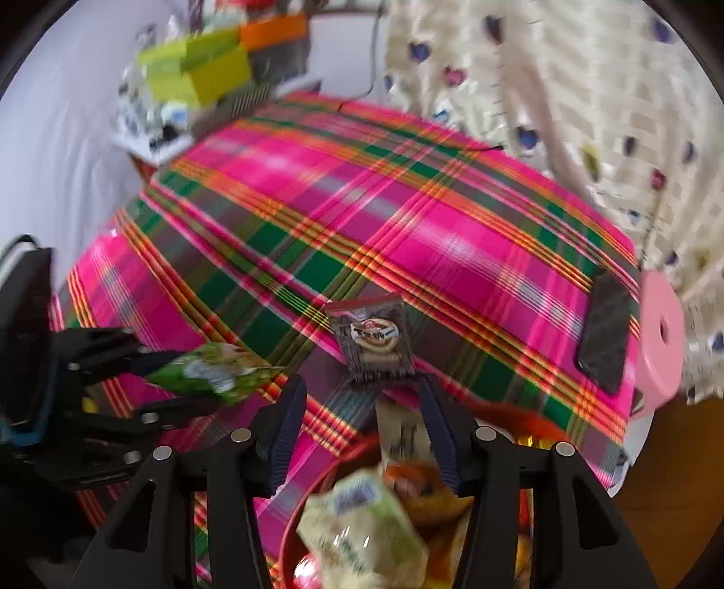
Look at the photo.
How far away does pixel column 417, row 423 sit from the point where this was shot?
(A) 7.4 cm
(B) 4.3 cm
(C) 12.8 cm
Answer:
C
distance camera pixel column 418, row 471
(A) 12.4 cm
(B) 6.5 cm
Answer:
A
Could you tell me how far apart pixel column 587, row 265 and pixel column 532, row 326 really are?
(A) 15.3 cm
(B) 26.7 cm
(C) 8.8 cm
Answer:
A
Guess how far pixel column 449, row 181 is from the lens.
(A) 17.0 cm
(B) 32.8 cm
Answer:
B
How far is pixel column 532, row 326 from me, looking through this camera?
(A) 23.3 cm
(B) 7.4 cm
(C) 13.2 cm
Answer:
A
